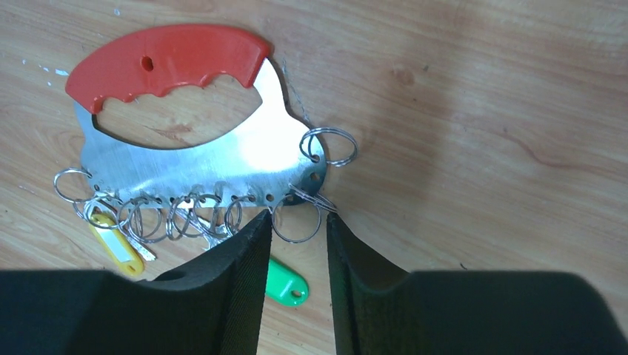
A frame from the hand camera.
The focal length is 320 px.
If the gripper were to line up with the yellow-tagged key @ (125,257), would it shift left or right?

left

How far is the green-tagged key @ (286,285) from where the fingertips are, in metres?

0.046 metres

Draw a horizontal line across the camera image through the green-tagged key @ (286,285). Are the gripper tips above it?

yes

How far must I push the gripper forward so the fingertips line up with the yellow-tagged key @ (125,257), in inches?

0.5 inches

